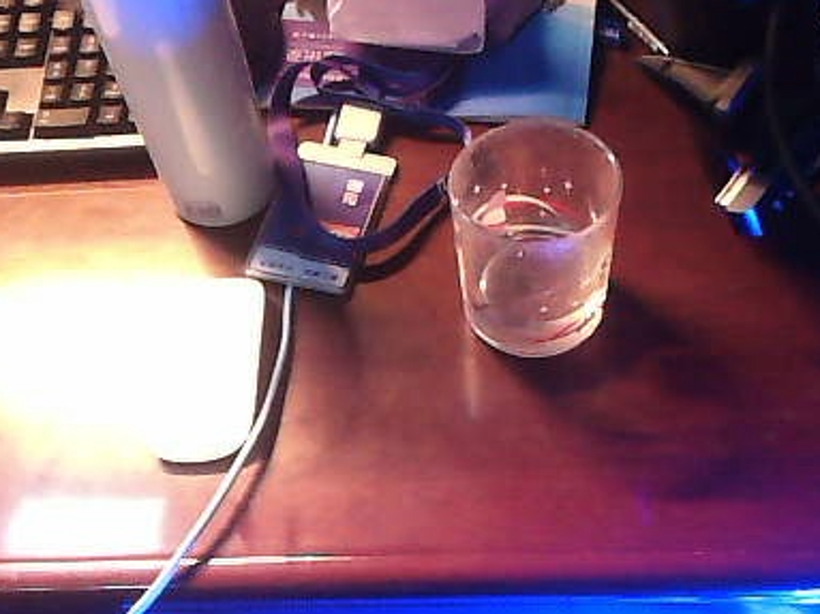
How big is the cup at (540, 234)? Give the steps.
Actual span: about 11.7 cm
Edge pixels: (526, 118), (556, 354)
Span in the image = sqrt((556 - 526)^2 + (354 - 118)^2) = 238 px
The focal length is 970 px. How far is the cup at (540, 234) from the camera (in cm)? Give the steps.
Distance from the camera = focal length * actual span / span in the image = 970 * 11.7 / 238 = 47.7 cm
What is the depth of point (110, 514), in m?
0.464
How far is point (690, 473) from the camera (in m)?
0.452
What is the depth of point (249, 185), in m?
0.551
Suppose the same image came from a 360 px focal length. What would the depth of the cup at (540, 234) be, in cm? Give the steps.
Distance from the camera = focal length * actual span / span in the image = 360 * 11.7 / 238 = 17.7 cm
